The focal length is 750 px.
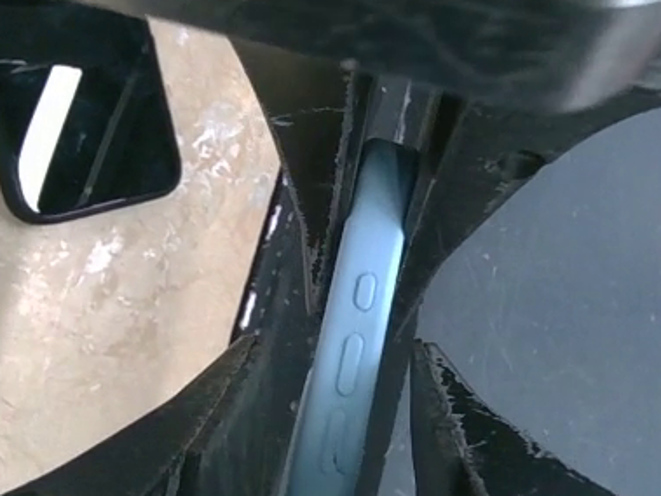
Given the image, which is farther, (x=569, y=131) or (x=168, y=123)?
(x=168, y=123)

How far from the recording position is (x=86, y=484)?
82 mm

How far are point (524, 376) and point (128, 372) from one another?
0.274m

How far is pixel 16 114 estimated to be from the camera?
0.294 metres

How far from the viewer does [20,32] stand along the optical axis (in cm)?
29.5

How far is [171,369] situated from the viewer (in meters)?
0.342

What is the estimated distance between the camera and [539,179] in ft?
1.681

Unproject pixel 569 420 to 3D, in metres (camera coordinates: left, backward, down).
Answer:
(-0.171, -0.526, 0.122)

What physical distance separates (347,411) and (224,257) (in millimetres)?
230

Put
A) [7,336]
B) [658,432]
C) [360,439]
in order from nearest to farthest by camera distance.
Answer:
[360,439]
[7,336]
[658,432]

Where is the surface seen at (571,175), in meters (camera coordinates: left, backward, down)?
(-0.176, -0.536, -0.053)

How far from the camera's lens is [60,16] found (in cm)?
30.5

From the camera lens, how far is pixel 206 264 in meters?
0.354

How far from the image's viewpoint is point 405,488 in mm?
421

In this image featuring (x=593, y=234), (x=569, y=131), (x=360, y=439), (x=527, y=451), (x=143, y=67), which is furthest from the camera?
(x=593, y=234)

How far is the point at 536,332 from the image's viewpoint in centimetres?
50.4

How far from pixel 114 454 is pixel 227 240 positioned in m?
0.272

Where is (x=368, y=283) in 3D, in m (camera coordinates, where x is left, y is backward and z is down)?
(-0.008, -0.143, 0.007)

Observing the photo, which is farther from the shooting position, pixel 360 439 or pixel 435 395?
pixel 360 439

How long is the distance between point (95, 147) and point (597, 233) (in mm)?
389

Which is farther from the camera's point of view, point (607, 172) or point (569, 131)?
point (607, 172)
